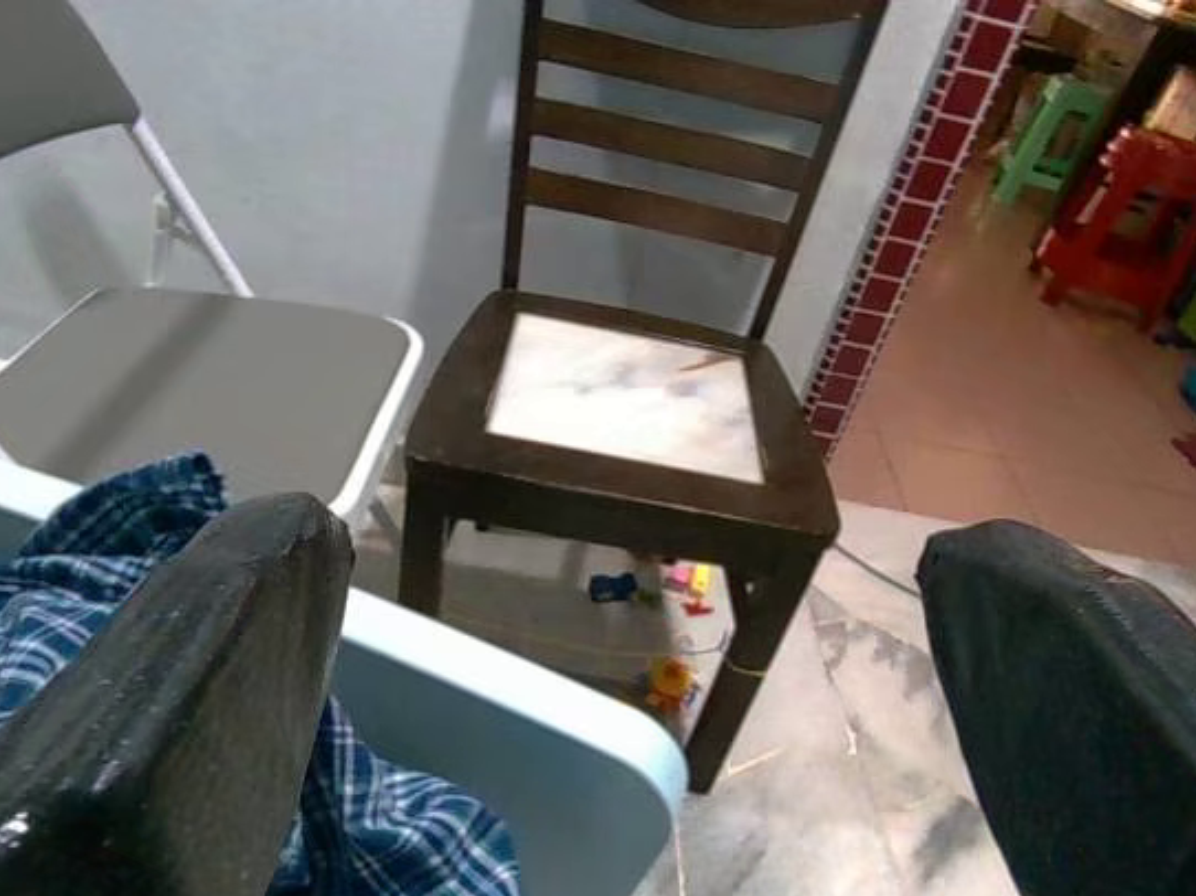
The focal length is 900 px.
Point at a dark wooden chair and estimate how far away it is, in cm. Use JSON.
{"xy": [636, 398], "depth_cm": 96.3}
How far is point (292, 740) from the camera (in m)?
0.09
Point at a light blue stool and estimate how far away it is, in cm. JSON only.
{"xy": [484, 702], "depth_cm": 35.8}
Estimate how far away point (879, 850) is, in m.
1.10
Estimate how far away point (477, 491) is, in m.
0.83
